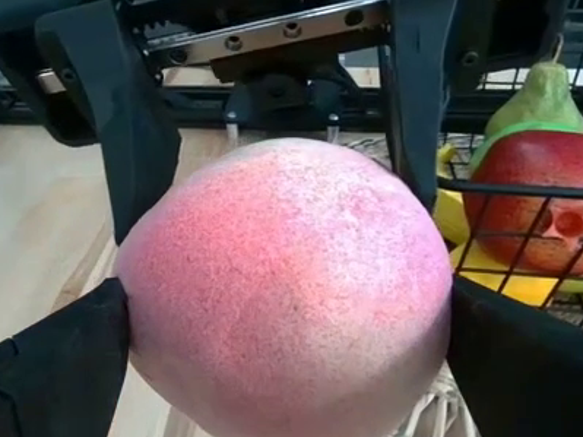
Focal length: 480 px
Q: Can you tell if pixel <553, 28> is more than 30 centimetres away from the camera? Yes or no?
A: No
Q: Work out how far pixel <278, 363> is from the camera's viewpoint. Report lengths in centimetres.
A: 9 centimetres
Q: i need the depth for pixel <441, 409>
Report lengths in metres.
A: 0.26 metres
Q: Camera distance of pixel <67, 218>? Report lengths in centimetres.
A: 39 centimetres
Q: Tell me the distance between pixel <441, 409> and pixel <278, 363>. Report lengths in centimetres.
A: 21 centimetres
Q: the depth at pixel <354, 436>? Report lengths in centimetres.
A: 9 centimetres
